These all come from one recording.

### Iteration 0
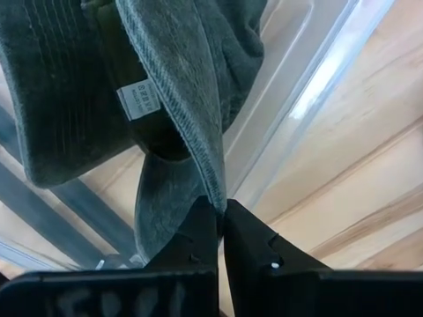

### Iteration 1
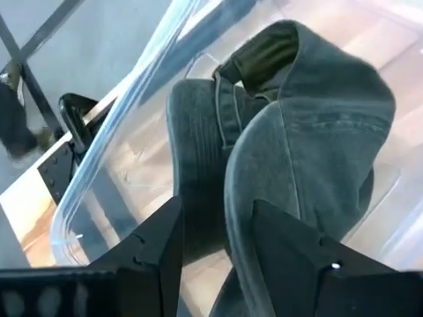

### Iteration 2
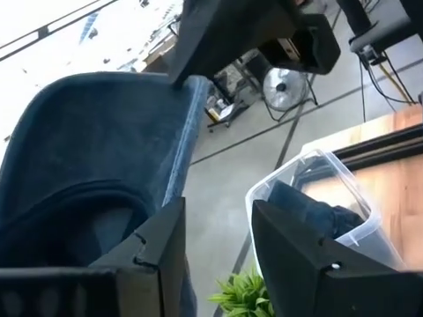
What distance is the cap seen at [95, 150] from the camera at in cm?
18.0 centimetres from the camera.
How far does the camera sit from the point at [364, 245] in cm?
That's 37.3 centimetres.
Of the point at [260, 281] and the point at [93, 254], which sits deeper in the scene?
The point at [260, 281] is more distant.
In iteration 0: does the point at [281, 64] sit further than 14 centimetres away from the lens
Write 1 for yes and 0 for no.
1
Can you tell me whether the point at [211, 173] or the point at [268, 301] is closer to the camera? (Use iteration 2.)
It's the point at [268, 301].
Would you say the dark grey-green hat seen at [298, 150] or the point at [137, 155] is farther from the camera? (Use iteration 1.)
I'd go with the point at [137, 155].
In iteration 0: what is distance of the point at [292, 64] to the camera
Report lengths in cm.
Depth: 24.9 centimetres.
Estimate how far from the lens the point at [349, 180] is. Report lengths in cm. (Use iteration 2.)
It's roughly 43.6 centimetres from the lens.
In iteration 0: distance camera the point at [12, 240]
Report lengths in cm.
I'd say 33.2 centimetres.
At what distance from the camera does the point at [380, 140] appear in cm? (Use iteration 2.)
It's roughly 65.8 centimetres from the lens.
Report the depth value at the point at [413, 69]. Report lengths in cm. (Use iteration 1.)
That's 27.5 centimetres.
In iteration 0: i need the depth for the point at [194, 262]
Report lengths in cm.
I'd say 6.1 centimetres.
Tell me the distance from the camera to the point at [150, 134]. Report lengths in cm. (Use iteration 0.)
The point at [150, 134] sits about 16.5 centimetres away.
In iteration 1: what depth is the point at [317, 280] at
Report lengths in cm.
Roughly 6.2 centimetres.
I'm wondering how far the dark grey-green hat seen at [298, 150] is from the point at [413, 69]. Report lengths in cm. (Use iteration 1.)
About 20.3 centimetres.
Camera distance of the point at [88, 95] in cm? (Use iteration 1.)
I'd say 142.3 centimetres.
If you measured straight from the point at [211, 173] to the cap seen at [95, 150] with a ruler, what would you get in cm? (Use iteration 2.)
approx 354.6 centimetres
